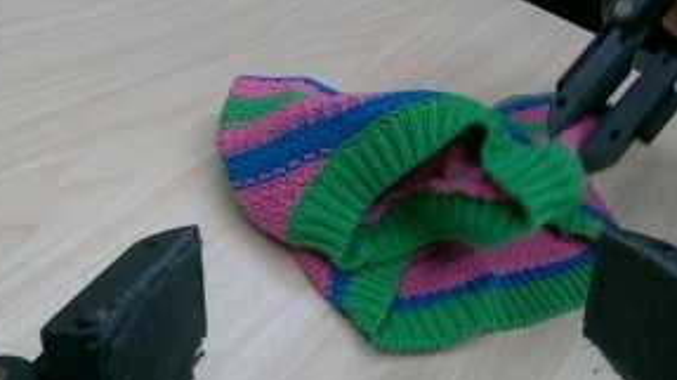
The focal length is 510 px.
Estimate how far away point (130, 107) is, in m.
0.242
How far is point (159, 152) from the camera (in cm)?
22.6
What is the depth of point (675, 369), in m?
0.075
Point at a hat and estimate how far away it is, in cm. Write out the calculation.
Location: (359, 164)
Edge pixels: (404, 352), (422, 91)
Span in the image = √((422 - 404)² + (352 - 91)²) = 262 px
True span ≈ 9.1 cm
Depth = focal length · true span / span in the image = 510 · 9.1 / 262 = 17.7 cm
